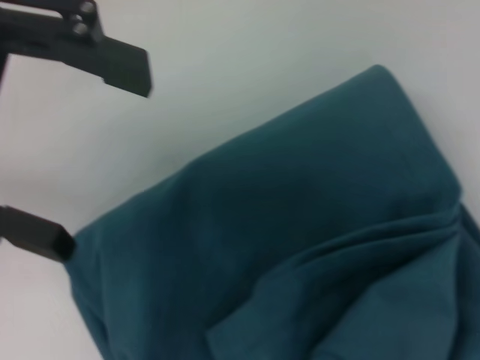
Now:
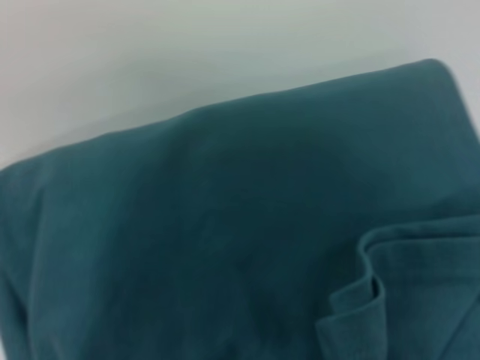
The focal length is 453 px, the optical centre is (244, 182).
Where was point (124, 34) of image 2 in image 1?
[129, 109]
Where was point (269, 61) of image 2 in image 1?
[245, 99]
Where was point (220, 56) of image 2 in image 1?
[205, 107]
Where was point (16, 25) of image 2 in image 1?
[52, 126]
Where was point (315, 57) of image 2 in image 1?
[283, 83]
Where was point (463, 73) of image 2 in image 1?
[423, 58]
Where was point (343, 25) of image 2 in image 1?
[303, 48]
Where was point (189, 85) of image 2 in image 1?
[184, 138]
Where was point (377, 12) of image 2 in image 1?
[333, 25]
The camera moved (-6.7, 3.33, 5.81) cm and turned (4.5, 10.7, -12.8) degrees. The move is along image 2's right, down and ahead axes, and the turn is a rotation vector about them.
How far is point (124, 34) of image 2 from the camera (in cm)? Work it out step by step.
Same point in image 1: (129, 109)
Lens distortion: small
Corrected for the turn = (129, 109) rotated by (-4.5, -10.7, 12.8) degrees = (53, 107)
Parallax in y = 107 - 34 = 73 px
Pixels from centre = 107 - 182 = -75 px
Depth = (focal length × move down - pixels from centre × move ahead) / parallax = (453 × 3.33 - (-75) × 5.81) / 73 = (1508.49 - (-435.75)) / 73 = 1944.24 / 73 = 26.6 cm
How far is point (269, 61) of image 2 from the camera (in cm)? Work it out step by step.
Same point in image 1: (245, 99)
Lens distortion: small
Corrected for the turn = (245, 99) rotated by (-4.5, -10.7, 12.8) degrees = (175, 127)
Parallax in x = 175 - 269 = -94 px
Pixels from centre = 175 - 244 = -69 px
Depth = (focal length × move right - pixels from centre × move ahead) / parallax = (453 × (-6.7) - (-69) × 5.81) / (-94) = (-3035.1 - (-400.89)) / (-94) = -2634.21 / (-94) = 28.0 cm
